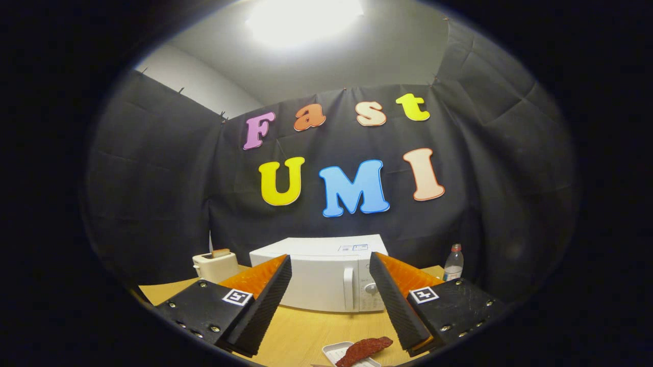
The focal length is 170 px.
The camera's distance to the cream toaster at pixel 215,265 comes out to 48 cm.
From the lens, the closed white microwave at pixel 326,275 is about 36 cm away.
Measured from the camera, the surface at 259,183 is 95 cm away.
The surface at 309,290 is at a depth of 36 cm.
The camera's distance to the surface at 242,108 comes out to 184 cm.
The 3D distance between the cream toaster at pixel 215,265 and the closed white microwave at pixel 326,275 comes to 48 cm.
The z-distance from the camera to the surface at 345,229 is 80 cm.
